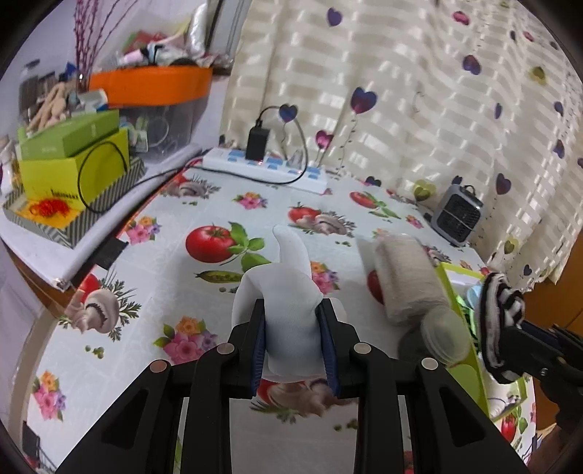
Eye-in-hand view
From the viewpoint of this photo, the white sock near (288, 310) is 10.2 centimeters away.
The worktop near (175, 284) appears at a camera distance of 21.7 centimeters.
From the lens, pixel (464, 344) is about 17.0 centimeters away.
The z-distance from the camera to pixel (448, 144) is 43.6 centimeters.
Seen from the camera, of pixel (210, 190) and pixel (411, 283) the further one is pixel (210, 190).
